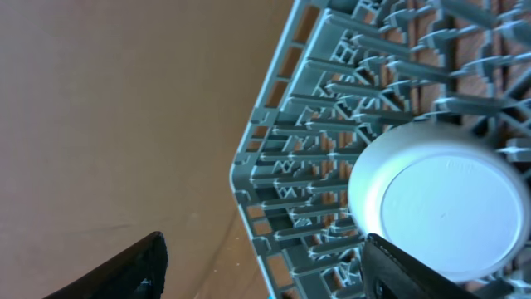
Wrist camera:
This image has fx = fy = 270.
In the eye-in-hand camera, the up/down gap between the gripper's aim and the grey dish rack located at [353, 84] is 0.5 inches up.
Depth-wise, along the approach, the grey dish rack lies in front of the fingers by 8.9 inches.
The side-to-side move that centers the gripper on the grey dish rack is 3.8 inches to the right.
